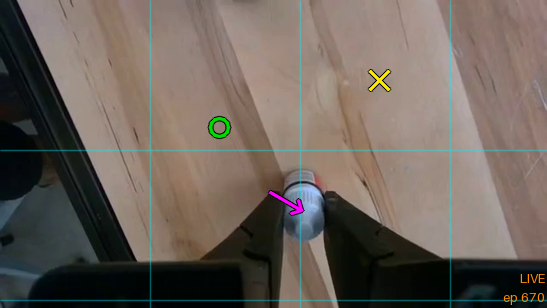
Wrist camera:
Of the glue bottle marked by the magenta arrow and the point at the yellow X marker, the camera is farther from the point at the yellow X marker.
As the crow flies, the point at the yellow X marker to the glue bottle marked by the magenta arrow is 6.8 cm.
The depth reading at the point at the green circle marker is 13.3 cm.
